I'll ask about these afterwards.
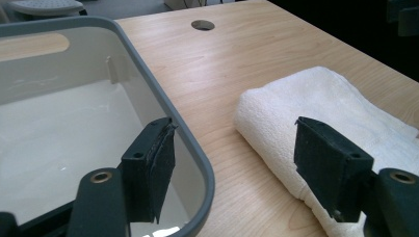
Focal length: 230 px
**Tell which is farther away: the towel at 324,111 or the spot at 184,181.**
The towel at 324,111 is deeper.

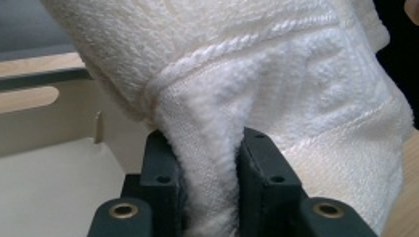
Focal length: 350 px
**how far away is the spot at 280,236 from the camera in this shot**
Roughly 8.0 centimetres.

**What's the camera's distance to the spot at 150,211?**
6.8 centimetres from the camera.

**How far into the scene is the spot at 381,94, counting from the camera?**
Depth: 14.4 centimetres.

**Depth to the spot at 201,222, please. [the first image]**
Maybe 11.5 centimetres.

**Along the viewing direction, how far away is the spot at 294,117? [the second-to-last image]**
It's about 22.4 centimetres away.

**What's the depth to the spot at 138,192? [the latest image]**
That's 7.5 centimetres.

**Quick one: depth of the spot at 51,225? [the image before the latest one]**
Around 5.9 centimetres.

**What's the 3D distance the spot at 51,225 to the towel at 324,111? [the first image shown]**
Straight line: 25.8 centimetres.

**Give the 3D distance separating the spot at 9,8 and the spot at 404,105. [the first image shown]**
approx 208.4 centimetres

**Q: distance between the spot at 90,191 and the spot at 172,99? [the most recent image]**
26.4 centimetres or so.

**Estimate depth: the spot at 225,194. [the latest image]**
9.1 centimetres or so.

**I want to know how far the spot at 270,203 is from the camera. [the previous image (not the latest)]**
21.9 centimetres.

